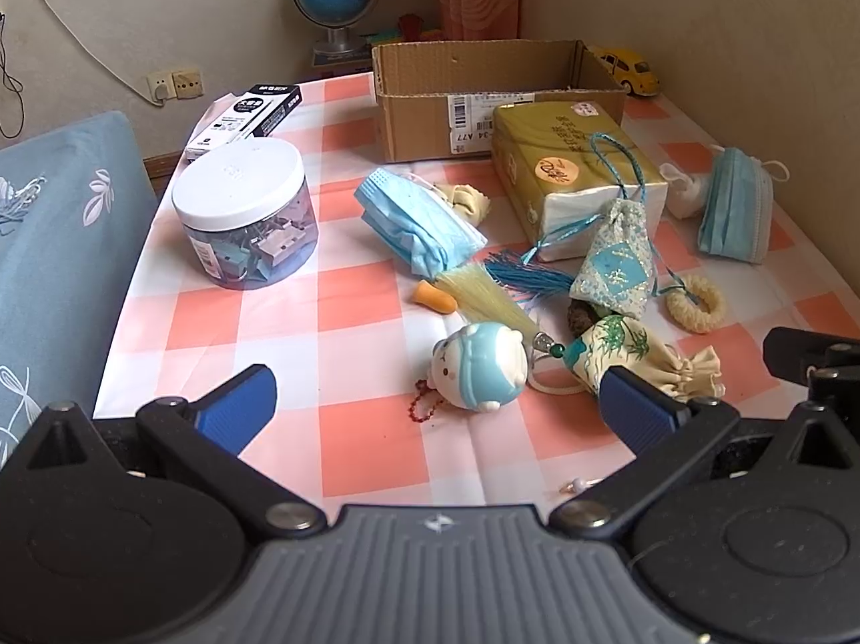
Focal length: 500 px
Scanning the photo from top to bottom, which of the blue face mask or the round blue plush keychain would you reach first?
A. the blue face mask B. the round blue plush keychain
A.
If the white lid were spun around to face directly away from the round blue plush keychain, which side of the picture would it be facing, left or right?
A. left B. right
A.
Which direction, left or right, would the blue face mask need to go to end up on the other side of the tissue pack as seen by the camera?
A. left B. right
B.
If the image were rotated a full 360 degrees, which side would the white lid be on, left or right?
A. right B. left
B.
